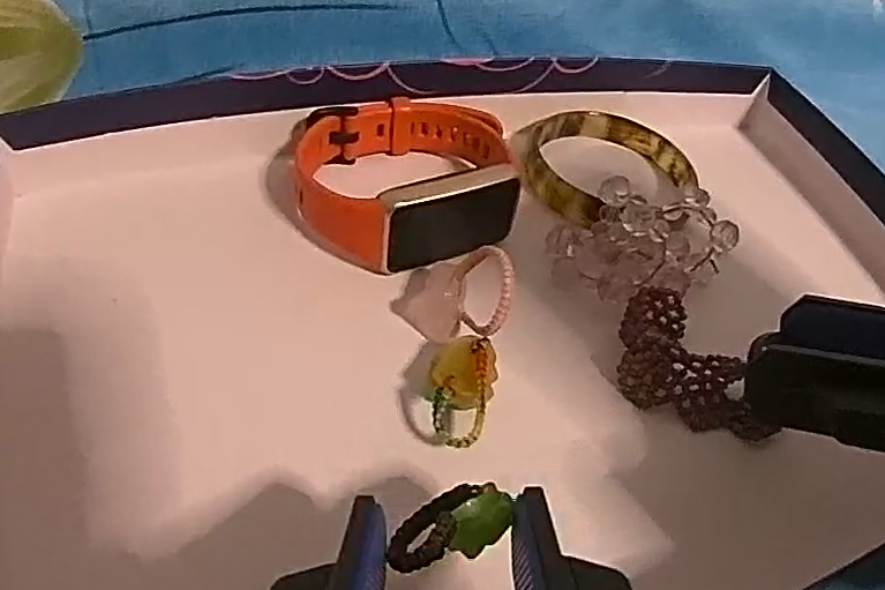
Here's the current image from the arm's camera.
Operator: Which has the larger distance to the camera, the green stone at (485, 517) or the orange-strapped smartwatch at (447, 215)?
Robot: orange-strapped smartwatch
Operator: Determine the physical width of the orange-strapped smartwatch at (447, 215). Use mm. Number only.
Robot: 60
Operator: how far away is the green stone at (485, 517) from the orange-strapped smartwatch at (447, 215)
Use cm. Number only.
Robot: 8.9
